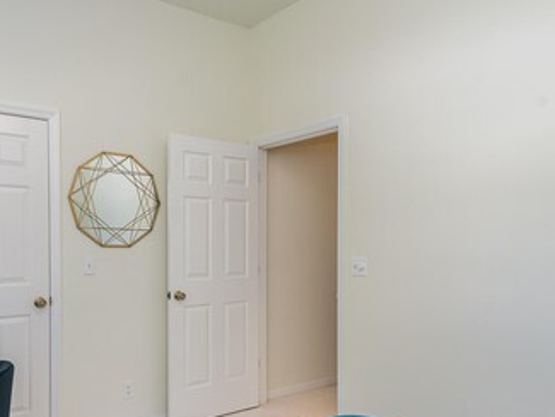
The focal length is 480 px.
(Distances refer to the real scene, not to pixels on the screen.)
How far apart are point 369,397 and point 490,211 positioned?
4.31ft

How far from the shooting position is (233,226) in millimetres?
3657

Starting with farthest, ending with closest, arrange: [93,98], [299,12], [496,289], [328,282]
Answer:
[328,282] → [299,12] → [93,98] → [496,289]

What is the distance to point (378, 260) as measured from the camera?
3.05 meters

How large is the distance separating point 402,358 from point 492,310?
60cm

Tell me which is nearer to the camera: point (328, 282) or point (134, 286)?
point (134, 286)

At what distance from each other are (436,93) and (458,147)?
341mm

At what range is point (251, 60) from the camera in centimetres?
406

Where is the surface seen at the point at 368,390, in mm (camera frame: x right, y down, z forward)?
(547, 1144, 3033)

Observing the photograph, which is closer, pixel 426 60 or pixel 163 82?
pixel 426 60

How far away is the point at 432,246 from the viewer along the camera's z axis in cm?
281

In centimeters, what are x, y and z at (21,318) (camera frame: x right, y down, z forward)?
(-155, 66, 265)

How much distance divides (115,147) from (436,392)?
2.46m

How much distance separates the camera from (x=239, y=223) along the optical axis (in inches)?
146

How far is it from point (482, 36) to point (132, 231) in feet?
7.48

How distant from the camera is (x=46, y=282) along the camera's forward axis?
2.78 meters

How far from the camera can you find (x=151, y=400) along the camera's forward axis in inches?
126

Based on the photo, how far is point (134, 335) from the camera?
3161mm

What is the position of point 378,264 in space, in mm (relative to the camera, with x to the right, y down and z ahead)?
(588, 351, 3045)

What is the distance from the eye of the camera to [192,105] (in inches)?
144

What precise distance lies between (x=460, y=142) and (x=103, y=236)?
85.3 inches

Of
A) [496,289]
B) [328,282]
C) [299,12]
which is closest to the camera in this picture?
[496,289]

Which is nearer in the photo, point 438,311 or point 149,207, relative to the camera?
point 438,311
